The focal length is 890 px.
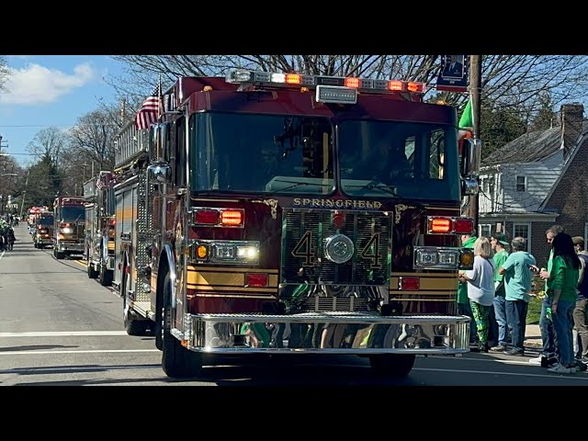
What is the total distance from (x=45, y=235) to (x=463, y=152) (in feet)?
179

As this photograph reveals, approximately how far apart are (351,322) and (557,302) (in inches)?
147

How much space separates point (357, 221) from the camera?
27.2 feet

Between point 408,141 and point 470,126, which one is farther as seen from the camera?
point 470,126

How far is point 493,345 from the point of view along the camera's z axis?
1313cm

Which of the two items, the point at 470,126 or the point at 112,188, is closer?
the point at 470,126

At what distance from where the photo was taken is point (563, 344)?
35.6 ft

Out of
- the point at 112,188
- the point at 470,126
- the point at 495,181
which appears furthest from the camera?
the point at 495,181

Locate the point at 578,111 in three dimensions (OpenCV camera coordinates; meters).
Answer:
(13.06, -5.00, 41.00)

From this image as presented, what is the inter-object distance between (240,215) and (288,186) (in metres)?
0.54

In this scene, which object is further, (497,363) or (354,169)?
(497,363)

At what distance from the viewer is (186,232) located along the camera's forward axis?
8.31 metres

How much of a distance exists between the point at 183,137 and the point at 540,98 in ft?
57.4

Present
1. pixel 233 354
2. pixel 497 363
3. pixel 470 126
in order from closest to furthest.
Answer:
1. pixel 233 354
2. pixel 497 363
3. pixel 470 126

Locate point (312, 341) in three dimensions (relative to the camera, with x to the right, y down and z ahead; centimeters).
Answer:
(17, 109, 805)

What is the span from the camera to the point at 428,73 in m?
23.4

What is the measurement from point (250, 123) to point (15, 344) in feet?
20.3

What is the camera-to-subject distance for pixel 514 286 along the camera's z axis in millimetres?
12555

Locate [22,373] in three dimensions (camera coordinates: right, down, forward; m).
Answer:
(-3.03, 1.71, 9.95)

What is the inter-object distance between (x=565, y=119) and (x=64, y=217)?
24.3m

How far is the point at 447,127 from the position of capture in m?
8.79

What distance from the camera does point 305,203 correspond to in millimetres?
8227

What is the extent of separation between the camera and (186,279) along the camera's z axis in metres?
8.30
